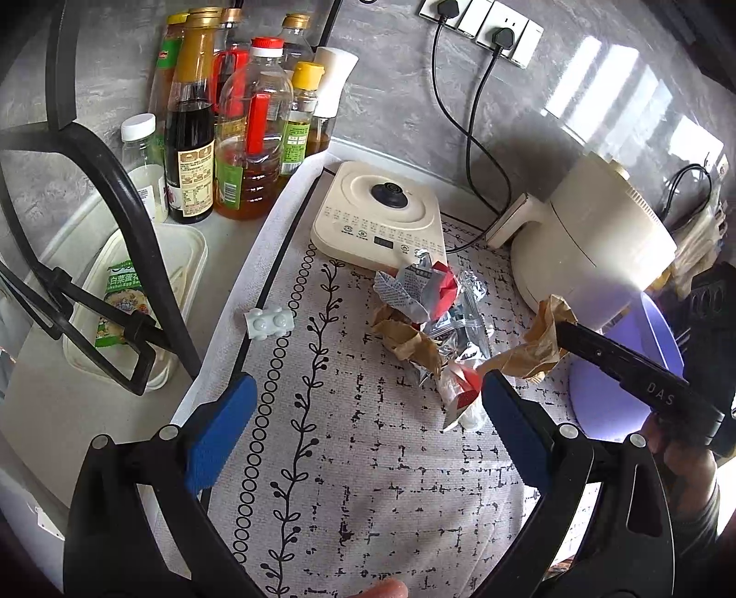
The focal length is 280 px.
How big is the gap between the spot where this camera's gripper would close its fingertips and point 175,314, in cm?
9.9

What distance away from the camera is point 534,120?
34.5 cm

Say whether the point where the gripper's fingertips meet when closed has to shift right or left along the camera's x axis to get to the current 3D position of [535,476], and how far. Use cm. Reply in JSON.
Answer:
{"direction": "right", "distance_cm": 5.2}

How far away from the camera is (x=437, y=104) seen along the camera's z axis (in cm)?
36.2

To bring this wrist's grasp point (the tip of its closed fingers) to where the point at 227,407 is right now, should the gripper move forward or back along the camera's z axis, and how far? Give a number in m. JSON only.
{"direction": "back", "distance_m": 0.046}

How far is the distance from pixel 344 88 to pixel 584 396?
1.895ft

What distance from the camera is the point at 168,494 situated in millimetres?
42

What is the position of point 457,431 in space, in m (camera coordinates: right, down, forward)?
(0.088, 0.134, 0.246)

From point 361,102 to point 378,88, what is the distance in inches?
1.46

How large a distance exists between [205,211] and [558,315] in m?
0.373

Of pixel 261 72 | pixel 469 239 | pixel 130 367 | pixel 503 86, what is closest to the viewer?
pixel 130 367

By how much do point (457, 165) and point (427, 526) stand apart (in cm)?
50.9

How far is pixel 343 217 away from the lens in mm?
337

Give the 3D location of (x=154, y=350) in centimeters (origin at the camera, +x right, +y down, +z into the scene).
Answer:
(-17.0, 4.4, 17.6)

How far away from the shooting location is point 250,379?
10.4 cm

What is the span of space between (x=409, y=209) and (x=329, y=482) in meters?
0.356

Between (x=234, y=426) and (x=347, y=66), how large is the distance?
398mm

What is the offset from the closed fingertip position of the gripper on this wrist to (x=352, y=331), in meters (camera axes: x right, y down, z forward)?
(-0.014, 0.002, 0.148)

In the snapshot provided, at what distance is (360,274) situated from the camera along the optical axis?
0.328m

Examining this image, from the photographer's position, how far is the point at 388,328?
0.254m

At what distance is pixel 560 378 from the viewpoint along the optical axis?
1.104 ft

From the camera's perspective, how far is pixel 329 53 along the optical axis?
25.8 cm

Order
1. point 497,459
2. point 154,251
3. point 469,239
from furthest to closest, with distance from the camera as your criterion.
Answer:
point 469,239, point 497,459, point 154,251

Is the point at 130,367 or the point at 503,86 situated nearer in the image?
the point at 130,367

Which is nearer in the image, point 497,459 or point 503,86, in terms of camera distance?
point 497,459

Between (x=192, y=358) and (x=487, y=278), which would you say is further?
(x=487, y=278)

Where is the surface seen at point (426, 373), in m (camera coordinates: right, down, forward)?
(0.058, 0.077, 0.267)
